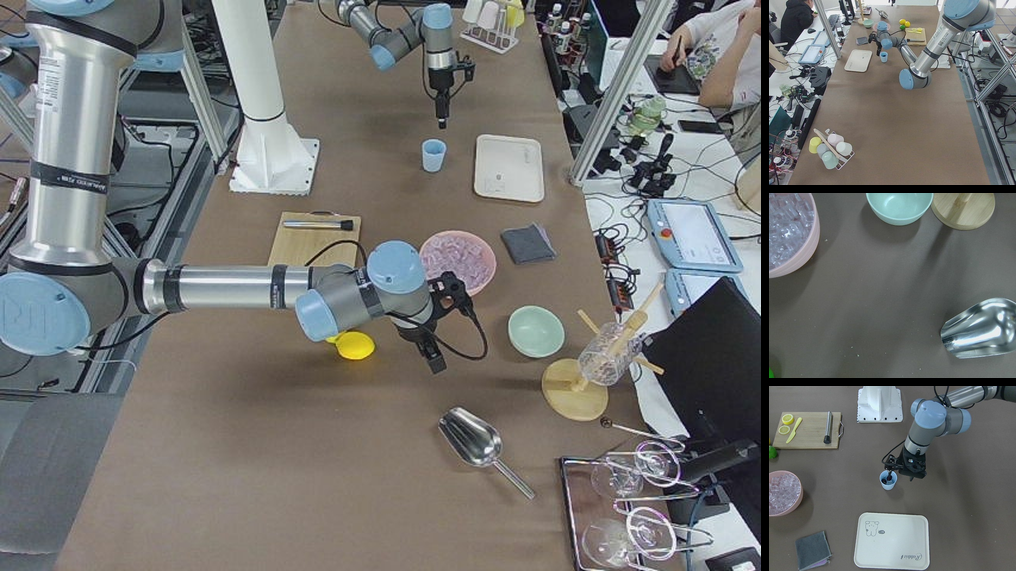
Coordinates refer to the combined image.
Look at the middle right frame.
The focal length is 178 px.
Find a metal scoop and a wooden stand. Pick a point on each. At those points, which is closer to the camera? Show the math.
Metal scoop: at (979, 332), depth ~ 33.3 cm
Wooden stand: at (964, 208), depth ~ 40.2 cm
Compare the depths: 33.3 < 40.2
Closer to the camera: metal scoop
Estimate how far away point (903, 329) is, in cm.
34.9
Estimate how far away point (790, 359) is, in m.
0.332
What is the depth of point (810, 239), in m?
0.289
